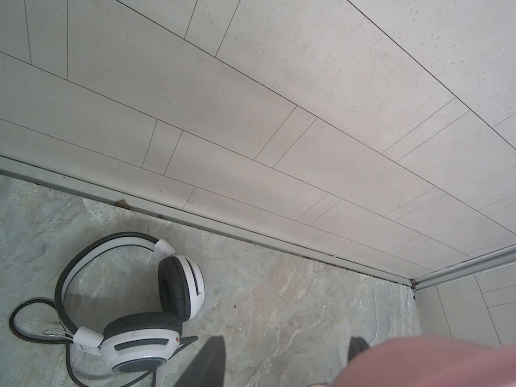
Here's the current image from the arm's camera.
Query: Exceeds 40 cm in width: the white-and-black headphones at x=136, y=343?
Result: No.
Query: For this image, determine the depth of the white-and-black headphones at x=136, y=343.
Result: 14.0 in.
